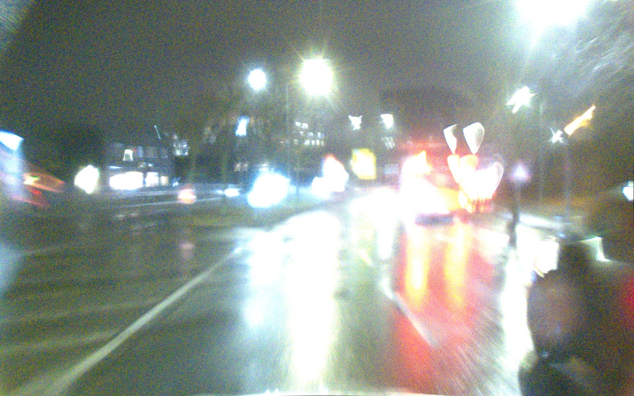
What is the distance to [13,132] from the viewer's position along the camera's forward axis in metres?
25.9

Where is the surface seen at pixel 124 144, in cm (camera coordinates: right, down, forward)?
(-1418, -347, 3835)

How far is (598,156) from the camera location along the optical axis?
40.5 m

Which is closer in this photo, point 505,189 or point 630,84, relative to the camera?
point 630,84

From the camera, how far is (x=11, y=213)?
77.7ft

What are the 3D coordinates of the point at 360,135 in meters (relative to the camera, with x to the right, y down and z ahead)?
(5.52, -8.15, 76.47)

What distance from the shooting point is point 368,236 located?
251 feet

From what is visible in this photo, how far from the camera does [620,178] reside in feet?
124

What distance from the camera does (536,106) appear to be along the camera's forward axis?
24.6m

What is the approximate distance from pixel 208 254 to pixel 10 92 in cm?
2003

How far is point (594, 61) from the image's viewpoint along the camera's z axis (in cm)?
1559

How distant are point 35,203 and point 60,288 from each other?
2093 centimetres

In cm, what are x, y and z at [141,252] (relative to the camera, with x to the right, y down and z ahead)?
(-428, 130, 1262)

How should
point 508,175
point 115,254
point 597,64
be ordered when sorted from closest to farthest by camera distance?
point 115,254
point 597,64
point 508,175

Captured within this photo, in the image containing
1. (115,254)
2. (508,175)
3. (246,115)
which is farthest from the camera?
(246,115)

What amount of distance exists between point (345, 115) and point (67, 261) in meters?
67.1

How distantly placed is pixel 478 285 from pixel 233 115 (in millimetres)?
18777

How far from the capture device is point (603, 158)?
3967 cm

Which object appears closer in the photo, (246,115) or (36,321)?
(36,321)

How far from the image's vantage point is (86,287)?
27.3 ft

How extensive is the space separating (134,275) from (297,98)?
28382mm

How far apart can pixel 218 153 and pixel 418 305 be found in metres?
19.1

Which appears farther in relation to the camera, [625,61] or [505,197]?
[505,197]
